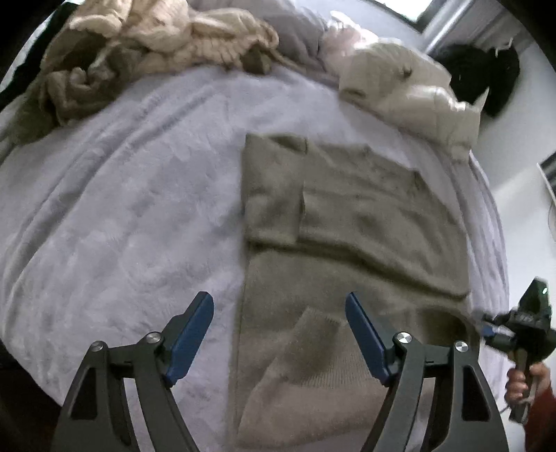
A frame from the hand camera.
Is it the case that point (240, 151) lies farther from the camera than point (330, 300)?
yes
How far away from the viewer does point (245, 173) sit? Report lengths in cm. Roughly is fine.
26 cm
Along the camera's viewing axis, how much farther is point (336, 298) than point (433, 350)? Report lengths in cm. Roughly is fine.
15 cm
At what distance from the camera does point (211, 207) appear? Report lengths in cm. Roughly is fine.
24 cm
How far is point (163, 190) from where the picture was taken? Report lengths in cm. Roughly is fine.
23 cm
